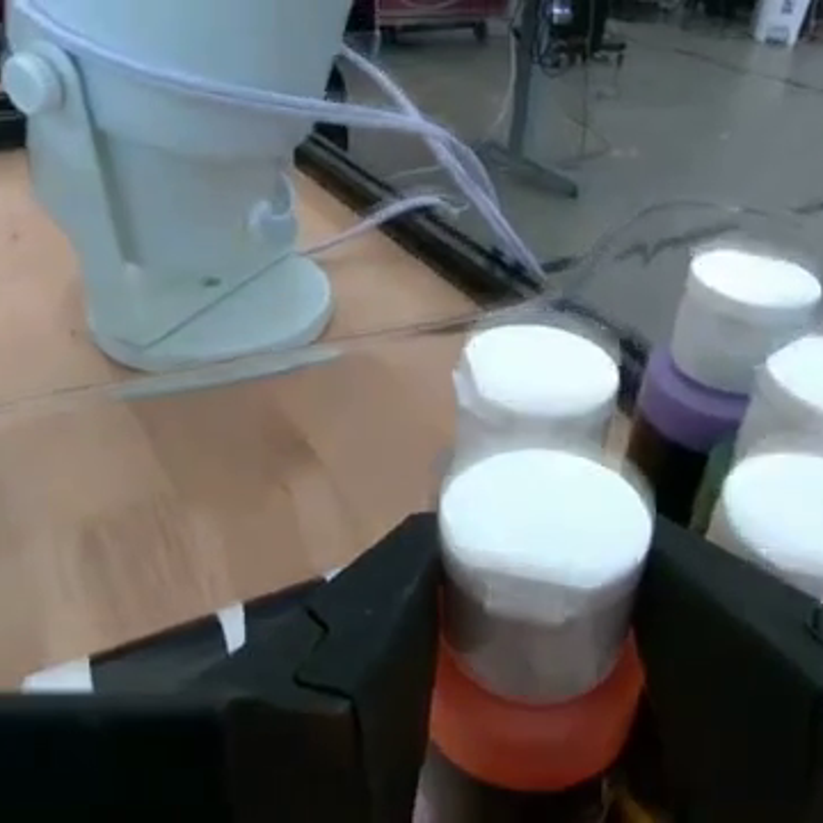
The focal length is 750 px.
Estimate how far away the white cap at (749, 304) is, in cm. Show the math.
Physical span ~ 2.8 cm
Edge pixels: (726, 390), (762, 257)
Span in the image = sqrt((762 - 726)**2 + (390 - 257)**2) = 138 px
Depth = focal length * physical span / span in the image = 750 * 2.8 / 138 = 15.2 cm
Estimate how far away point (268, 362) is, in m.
0.290
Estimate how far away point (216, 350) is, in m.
0.290
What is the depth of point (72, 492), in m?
0.228
